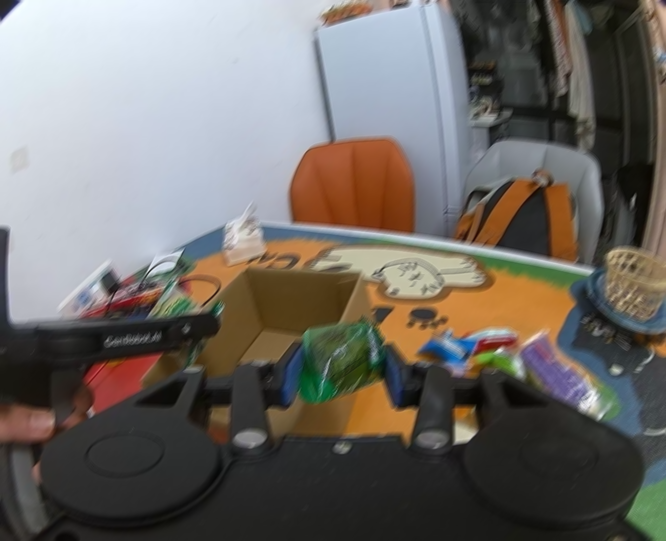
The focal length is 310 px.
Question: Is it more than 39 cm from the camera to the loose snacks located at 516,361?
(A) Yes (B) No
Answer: (B) No

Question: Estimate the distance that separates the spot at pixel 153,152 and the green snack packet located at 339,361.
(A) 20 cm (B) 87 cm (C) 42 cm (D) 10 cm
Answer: (B) 87 cm

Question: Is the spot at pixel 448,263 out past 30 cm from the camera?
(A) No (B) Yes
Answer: (B) Yes

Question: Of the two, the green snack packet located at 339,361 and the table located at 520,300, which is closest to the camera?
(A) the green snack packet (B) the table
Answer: (A) the green snack packet

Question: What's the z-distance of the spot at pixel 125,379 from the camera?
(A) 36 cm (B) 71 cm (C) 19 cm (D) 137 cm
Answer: (A) 36 cm

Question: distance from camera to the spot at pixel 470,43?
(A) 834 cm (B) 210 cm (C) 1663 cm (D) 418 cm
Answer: (B) 210 cm

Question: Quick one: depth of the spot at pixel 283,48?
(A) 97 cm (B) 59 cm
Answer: (A) 97 cm

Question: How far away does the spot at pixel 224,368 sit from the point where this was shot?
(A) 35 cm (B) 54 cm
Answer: (A) 35 cm

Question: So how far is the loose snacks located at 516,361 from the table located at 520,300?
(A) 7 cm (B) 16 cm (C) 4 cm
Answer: (B) 16 cm

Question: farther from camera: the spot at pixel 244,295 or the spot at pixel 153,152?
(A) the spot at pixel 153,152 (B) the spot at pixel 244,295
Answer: (A) the spot at pixel 153,152

